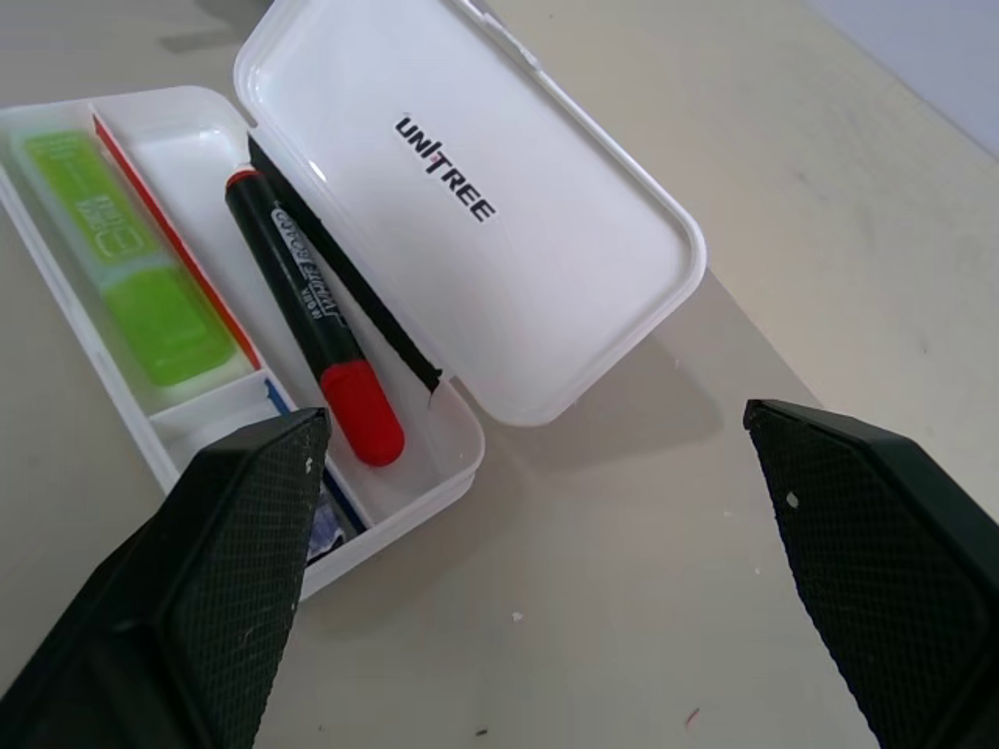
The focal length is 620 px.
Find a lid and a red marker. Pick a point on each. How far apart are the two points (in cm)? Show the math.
Lid: pixel (504, 227), depth: about 19.7 cm
Red marker: pixel (348, 383), depth: about 18.7 cm
Gap across the image: about 6.9 cm
Depth gap = 19.7 - 18.7 = 1.0 cm
Straight-line distance = sqrt(gap across the image^2 + depth gap^2) = sqrt(6.9^2 + 1.0^2) = 7.0 cm
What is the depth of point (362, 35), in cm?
21.9
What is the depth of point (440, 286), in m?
0.21
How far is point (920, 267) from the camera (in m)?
0.36
